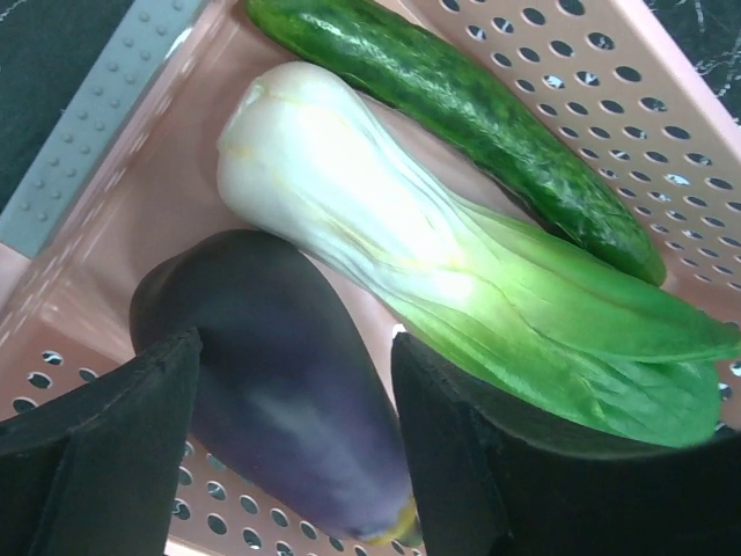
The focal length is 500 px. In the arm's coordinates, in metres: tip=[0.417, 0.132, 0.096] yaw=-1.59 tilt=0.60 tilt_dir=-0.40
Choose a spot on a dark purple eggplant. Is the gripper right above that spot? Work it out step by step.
Dark purple eggplant: pixel (293, 411)
Where the gripper would land: (287, 333)
Offset right in the image: about -0.001 m
Offset up in the image: about -0.021 m
Image right, in the arm's axes = (cos(yaw), sin(yaw)) = (cos(-1.59), sin(-1.59)) = (-0.019, -1.000)
Image up, in the arm's axes = (-sin(yaw), cos(yaw)) = (1.000, -0.019)
Move = offset right * image right + offset up * image up = -0.001 * (-0.019, -1.000) + (-0.021) * (1.000, -0.019) = (-0.021, 0.001) m
Goal = tip + move = (0.417, 0.132) + (-0.021, 0.001) = (0.396, 0.133) m
Length of the move = sqrt((-0.021)^2 + 0.001^2) = 0.021 m
Lined up (within 0.02 m)? 0.021 >= 0.02, so no
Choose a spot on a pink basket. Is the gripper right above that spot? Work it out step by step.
Pink basket: pixel (116, 209)
Where the gripper would land: (287, 333)
Offset right in the image: about -0.054 m
Offset up in the image: about 0.029 m
Image right, in the arm's axes = (cos(yaw), sin(yaw)) = (cos(-1.59), sin(-1.59)) = (-0.019, -1.000)
Image up, in the arm's axes = (-sin(yaw), cos(yaw)) = (1.000, -0.019)
Move = offset right * image right + offset up * image up = -0.054 * (-0.019, -1.000) + 0.029 * (1.000, -0.019) = (0.030, 0.053) m
Goal = tip + move = (0.417, 0.132) + (0.030, 0.053) = (0.447, 0.185) m
Length of the move = sqrt(0.030^2 + 0.053^2) = 0.061 m
Lined up (within 0.02 m)? 0.061 >= 0.02, so no
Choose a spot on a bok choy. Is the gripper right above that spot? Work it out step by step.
Bok choy: pixel (580, 338)
Where the gripper would land: (287, 333)
Offset right in the image: about 0.107 m
Offset up in the image: about -0.011 m
Image right, in the arm's axes = (cos(yaw), sin(yaw)) = (cos(-1.59), sin(-1.59)) = (-0.019, -1.000)
Image up, in the arm's axes = (-sin(yaw), cos(yaw)) = (1.000, -0.019)
Move = offset right * image right + offset up * image up = 0.107 * (-0.019, -1.000) + (-0.011) * (1.000, -0.019) = (-0.013, -0.107) m
Goal = tip + move = (0.417, 0.132) + (-0.013, -0.107) = (0.404, 0.025) m
Length of the move = sqrt((-0.013)^2 + (-0.107)^2) = 0.108 m
Lined up (within 0.02 m)? 0.108 >= 0.02, so no
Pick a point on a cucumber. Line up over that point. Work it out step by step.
Cucumber: pixel (347, 35)
Where the gripper would land: (287, 333)
Offset right in the image: about 0.029 m
Offset up in the image: about 0.090 m
Image right, in the arm's axes = (cos(yaw), sin(yaw)) = (cos(-1.59), sin(-1.59)) = (-0.019, -1.000)
Image up, in the arm's axes = (-sin(yaw), cos(yaw)) = (1.000, -0.019)
Move = offset right * image right + offset up * image up = 0.029 * (-0.019, -1.000) + 0.090 * (1.000, -0.019) = (0.089, -0.031) m
Goal = tip + move = (0.417, 0.132) + (0.089, -0.031) = (0.506, 0.101) m
Length of the move = sqrt(0.089^2 + (-0.031)^2) = 0.094 m
Lined up already (within 0.02 m)? 0.094 >= 0.02, so no
